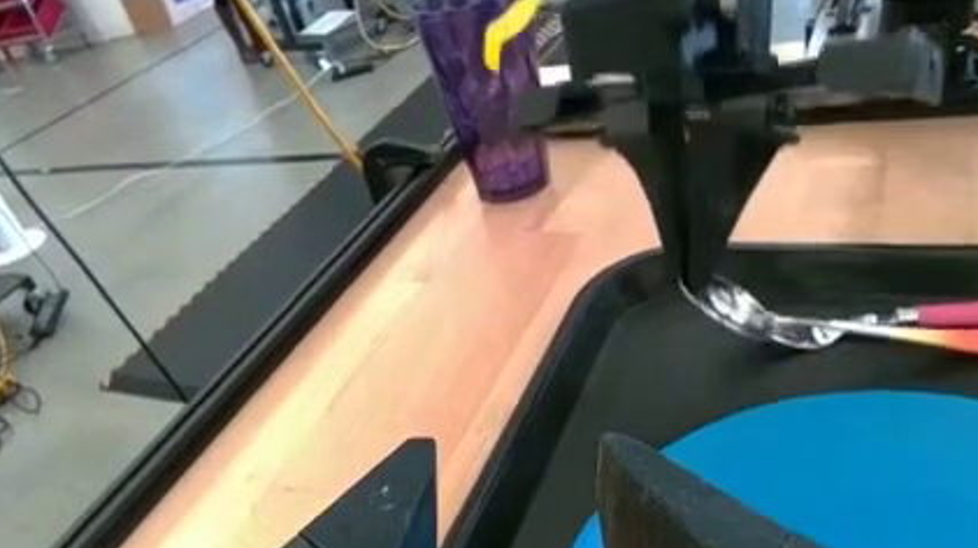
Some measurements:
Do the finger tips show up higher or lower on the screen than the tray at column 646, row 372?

In the shot, the finger tips appear lower than the tray at column 646, row 372.

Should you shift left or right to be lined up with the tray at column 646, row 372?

For the tray at column 646, row 372, it's right.

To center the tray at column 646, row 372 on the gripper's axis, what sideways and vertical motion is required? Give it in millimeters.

The gripper should go 96 millimeters right and 98 millimeters down.

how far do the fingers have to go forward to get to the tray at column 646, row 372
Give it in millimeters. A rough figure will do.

284 millimeters.

